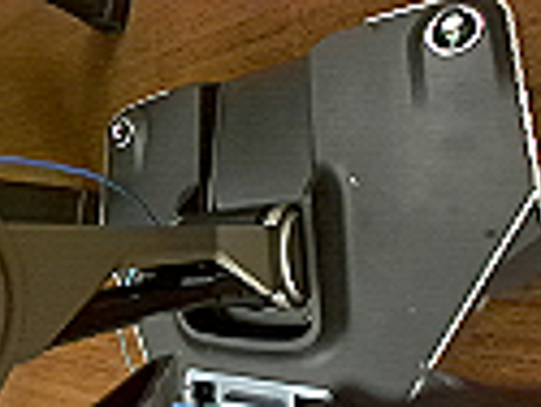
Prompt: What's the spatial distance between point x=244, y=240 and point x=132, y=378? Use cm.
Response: about 28.3 centimetres

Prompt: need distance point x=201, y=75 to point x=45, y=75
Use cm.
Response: about 66.4 centimetres

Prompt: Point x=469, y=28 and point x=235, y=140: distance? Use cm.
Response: about 34.1 centimetres

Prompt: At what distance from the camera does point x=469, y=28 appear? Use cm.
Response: about 44.5 centimetres

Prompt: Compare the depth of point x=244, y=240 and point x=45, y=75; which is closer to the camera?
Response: point x=244, y=240

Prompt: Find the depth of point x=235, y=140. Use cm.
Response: about 63.1 centimetres

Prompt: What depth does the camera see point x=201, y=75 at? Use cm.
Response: about 94.2 centimetres

